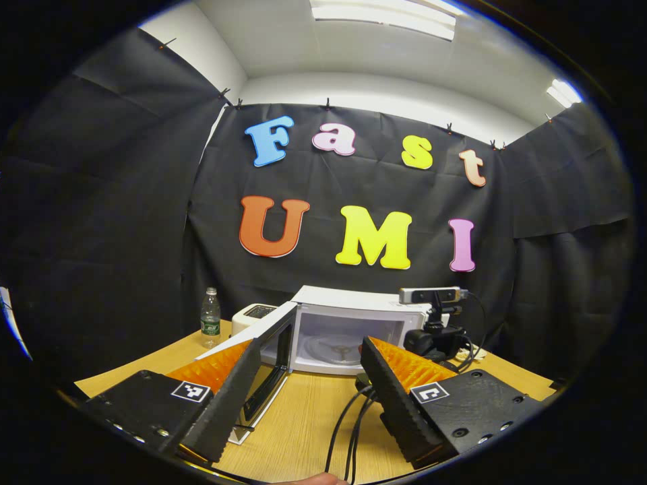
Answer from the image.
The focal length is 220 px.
Straight-line distance, the surface at 307,277 to the surface at 151,161? Measure in cm. Format: JSON
Answer:
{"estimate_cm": 86.6}
Straight-line distance, the surface at 462,122 to the surface at 221,201? Measure in cm. Format: JSON
Answer:
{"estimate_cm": 171.5}
Straight-line distance, the surface at 205,250 to the surface at 185,333? Measure in cm. Format: JSON
Answer:
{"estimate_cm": 49.0}
Find the distance between the surface at 185,333 and the camera. Measure in cm. Format: JSON
Answer:
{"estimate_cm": 79.1}
Give the depth of the surface at 221,201 relative to the camera. Measure in cm. Format: JSON
Answer:
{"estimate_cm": 88.0}
Say the depth of the surface at 151,161. Measure in cm. Format: JSON
Answer:
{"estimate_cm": 58.4}
